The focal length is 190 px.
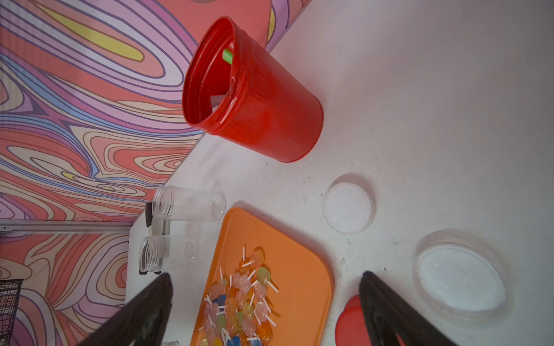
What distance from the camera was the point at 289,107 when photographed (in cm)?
22.3

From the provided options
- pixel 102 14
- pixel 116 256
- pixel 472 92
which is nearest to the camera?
pixel 472 92

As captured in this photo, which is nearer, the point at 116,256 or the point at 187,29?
the point at 187,29

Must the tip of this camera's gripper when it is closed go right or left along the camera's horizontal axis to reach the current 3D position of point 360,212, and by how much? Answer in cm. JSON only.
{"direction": "right", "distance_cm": 9.9}

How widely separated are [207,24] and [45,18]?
24.7 cm

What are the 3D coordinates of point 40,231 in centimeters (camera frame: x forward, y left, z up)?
(69.2, 81.3, -19.7)

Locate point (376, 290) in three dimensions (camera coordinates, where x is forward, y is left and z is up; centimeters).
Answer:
(8.1, -4.6, -4.6)

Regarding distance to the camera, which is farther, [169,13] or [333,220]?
[169,13]

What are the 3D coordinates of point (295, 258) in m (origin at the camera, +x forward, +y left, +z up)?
(0.262, -0.037, -0.108)

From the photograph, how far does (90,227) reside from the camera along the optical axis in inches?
31.01

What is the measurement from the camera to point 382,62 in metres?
0.234

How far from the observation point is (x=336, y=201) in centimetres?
22.7

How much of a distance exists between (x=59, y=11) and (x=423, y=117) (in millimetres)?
530

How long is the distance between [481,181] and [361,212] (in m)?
0.096

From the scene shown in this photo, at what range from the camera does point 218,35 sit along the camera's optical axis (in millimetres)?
220

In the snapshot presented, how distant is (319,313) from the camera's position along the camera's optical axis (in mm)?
225

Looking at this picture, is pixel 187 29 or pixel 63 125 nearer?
pixel 187 29

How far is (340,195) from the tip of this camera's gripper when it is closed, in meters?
0.158

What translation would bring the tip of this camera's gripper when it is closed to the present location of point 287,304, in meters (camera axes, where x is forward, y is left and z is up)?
(0.162, -0.025, -0.113)

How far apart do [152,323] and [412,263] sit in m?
0.209

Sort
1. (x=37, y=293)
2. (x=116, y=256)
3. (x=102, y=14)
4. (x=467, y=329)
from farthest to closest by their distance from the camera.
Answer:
(x=116, y=256) > (x=37, y=293) > (x=102, y=14) > (x=467, y=329)

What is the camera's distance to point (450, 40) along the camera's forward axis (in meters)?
0.192

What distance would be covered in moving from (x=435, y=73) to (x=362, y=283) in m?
0.216

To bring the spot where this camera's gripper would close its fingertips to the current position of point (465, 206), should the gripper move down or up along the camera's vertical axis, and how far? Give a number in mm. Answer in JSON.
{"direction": "up", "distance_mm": 24}

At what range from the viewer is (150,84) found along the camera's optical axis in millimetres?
427

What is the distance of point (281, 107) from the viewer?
21.6cm

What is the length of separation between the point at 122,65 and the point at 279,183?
0.382m
